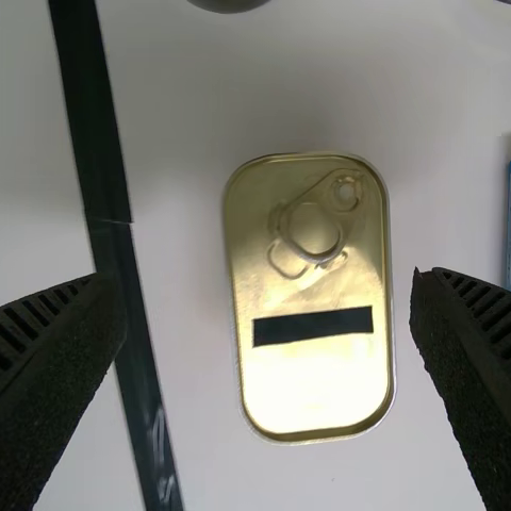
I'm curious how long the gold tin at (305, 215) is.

9.8 cm

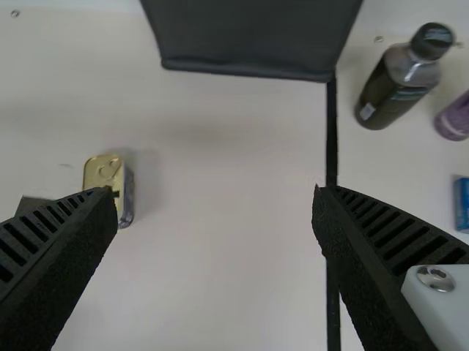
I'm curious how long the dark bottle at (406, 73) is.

16.2 cm

